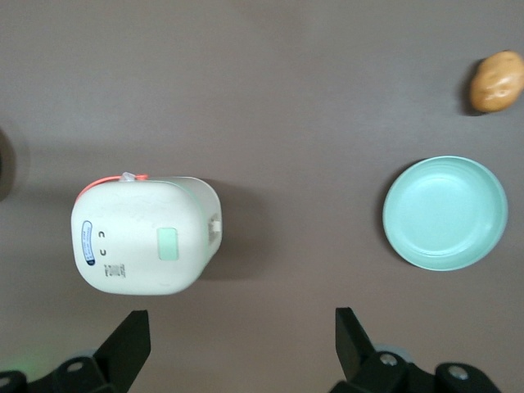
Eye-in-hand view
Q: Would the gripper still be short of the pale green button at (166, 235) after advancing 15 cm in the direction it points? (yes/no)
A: yes
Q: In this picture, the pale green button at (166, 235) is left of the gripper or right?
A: I'd say left.
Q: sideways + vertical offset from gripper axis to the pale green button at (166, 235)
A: Shift 12.1 cm to the left and 2.9 cm down.
